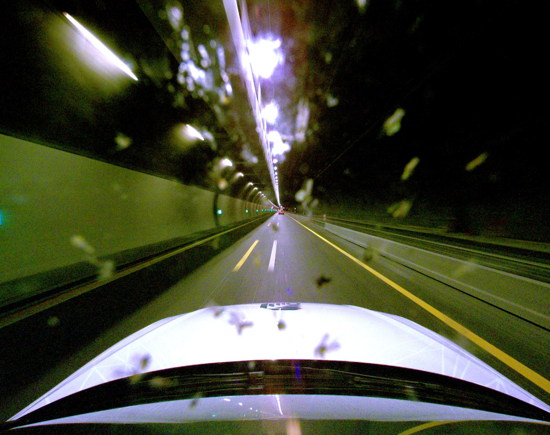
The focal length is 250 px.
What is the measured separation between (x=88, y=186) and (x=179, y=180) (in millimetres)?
6481

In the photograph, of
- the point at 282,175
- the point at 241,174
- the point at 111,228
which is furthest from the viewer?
the point at 282,175

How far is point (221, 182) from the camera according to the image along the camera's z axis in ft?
73.4

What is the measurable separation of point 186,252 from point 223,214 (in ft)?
55.4

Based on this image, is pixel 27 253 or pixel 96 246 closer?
pixel 27 253

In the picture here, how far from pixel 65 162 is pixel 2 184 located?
162 centimetres

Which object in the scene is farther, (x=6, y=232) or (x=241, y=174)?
(x=241, y=174)

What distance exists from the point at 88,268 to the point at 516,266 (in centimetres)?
1087

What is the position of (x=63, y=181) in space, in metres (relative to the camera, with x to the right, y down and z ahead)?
(-5.73, -0.96, 6.75)

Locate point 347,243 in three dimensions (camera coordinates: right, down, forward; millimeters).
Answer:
(3233, 1123, 10961)

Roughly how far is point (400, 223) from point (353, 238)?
13.4 metres

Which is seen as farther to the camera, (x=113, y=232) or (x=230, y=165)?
(x=230, y=165)

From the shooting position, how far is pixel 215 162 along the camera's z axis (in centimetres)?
1766

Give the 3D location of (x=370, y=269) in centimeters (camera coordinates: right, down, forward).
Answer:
(242, 127, 625)

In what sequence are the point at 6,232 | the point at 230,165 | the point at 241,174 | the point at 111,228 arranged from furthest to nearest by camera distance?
the point at 241,174 > the point at 230,165 > the point at 111,228 > the point at 6,232

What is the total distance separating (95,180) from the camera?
7.88 m

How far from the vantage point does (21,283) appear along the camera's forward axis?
497 centimetres

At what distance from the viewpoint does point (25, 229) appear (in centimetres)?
579

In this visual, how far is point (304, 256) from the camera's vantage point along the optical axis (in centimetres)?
806

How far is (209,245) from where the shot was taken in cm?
1069

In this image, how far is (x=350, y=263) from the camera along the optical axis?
6876mm

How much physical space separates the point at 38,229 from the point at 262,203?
72083 mm

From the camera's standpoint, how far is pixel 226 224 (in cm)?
2560
